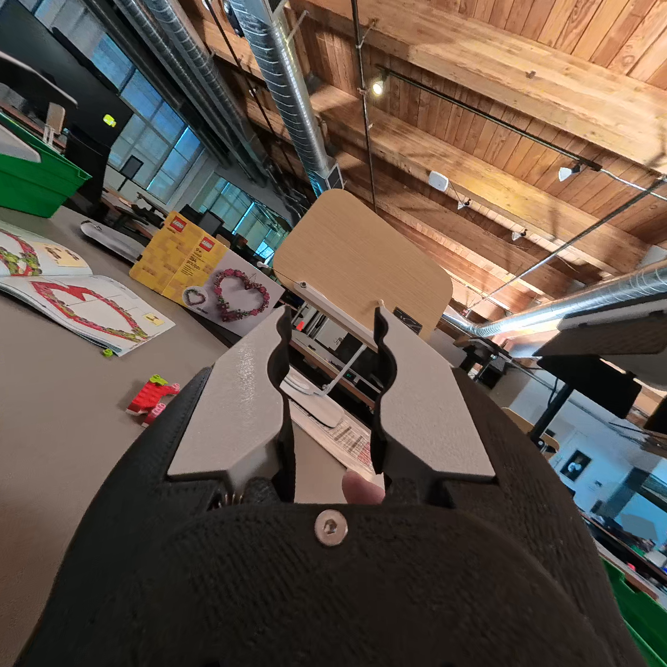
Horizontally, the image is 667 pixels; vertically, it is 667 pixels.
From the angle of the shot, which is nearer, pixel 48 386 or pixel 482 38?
pixel 48 386

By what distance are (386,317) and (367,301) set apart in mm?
429

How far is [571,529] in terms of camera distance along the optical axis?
0.174ft

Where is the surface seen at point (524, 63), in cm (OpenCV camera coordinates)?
(139.4, -197.0, 204.4)

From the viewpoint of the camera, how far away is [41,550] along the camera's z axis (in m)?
0.12

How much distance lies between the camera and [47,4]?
4371mm

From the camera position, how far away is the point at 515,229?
12.682 feet

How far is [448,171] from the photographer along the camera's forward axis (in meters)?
3.33

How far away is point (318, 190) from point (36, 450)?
5.50 meters

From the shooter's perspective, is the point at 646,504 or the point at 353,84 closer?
the point at 353,84

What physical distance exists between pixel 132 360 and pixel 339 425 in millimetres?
335

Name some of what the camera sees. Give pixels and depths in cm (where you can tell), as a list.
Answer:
- yellow lego box (202, 278): 52.6 cm
- booklet (83, 306): 29.4 cm
- paper sheet (346, 436)

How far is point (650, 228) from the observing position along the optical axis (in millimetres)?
2708

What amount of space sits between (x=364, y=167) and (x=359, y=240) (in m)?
5.04

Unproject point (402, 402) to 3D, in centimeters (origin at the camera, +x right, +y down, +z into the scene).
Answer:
(2.0, 2.0, 8.0)

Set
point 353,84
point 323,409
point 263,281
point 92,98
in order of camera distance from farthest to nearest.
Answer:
point 92,98 → point 353,84 → point 263,281 → point 323,409

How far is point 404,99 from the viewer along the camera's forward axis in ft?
10.55

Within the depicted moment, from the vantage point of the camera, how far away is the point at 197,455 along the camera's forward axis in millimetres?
67
